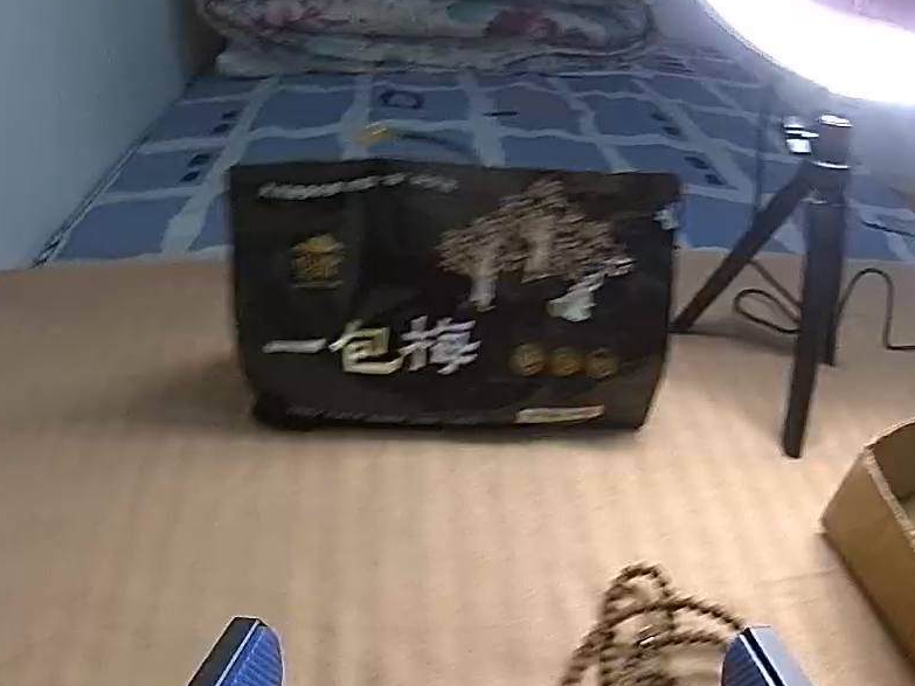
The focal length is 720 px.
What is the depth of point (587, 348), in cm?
38.6
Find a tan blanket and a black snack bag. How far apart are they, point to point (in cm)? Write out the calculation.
Tan blanket: pixel (73, 506), depth ≈ 34.7 cm
Black snack bag: pixel (390, 290), depth ≈ 37.0 cm
Gap across the image ≈ 21.0 cm
Depth gap = 37.0 - 34.7 = 2.3 cm
Straight-line distance = √(gap across the image² + depth gap²) = √(21.0² + 2.3²) = 21.1 cm
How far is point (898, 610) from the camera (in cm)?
31.4
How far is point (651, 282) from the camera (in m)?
0.373
